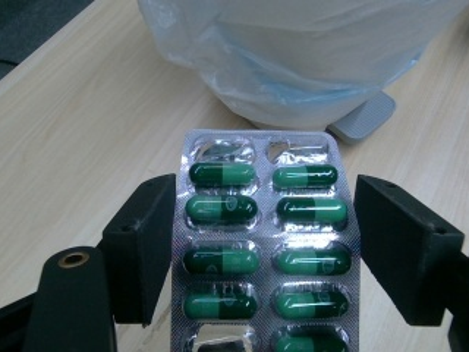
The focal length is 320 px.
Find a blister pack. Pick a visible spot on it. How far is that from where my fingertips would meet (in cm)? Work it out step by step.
Where the fingertips would meet: at (266, 194), depth ≈ 11.2 cm
Blister pack: at (264, 242), depth ≈ 8.1 cm
Forward = object depth − fingertip depth = 8.1 − 11.2 = -3.1 cm
Right of the fingertips ≈ -0.3 cm
Down from the fingertips ≈ 1.0 cm
Straight-line distance = √(forward² + right² + down²) = √((-3.1)² + (-0.3)² + 1.0²) = 3.3 cm
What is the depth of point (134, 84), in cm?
37.6
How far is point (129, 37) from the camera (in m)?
0.413
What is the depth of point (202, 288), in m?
0.080
